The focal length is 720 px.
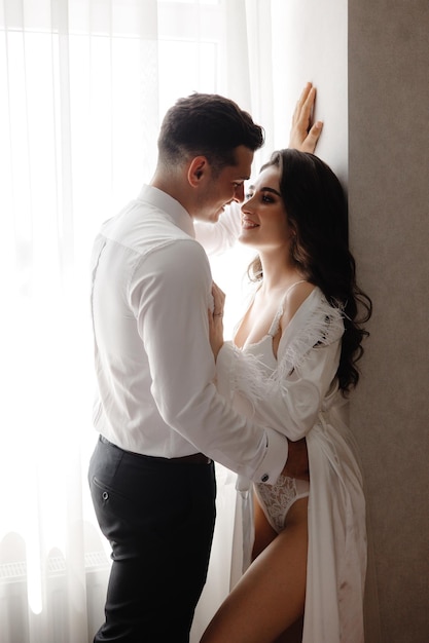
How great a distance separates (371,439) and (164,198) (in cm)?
93

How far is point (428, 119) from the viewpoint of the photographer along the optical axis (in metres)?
2.04

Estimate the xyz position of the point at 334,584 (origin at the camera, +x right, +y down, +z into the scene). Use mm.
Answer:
(304, 666, 1820)

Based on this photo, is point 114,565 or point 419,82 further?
point 419,82

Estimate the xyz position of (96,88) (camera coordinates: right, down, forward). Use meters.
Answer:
(-0.36, -0.70, 2.18)

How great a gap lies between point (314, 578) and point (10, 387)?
1.05 m

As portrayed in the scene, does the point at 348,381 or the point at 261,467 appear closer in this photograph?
the point at 261,467

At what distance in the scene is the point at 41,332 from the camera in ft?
7.17

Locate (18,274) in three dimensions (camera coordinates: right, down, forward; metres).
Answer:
(-0.59, -0.14, 2.16)

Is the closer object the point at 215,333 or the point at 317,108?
the point at 215,333

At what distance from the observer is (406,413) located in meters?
2.12

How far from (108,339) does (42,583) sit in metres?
0.98

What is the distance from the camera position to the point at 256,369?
185 centimetres

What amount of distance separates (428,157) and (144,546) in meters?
1.32

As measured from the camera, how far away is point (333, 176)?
6.55ft

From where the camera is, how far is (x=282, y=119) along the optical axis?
8.07 feet

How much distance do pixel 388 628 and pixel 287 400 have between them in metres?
0.84

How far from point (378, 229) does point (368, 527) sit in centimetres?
86

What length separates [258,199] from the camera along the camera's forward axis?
202cm

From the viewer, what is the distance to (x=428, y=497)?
7.06ft

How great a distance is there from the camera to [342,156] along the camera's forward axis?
203cm
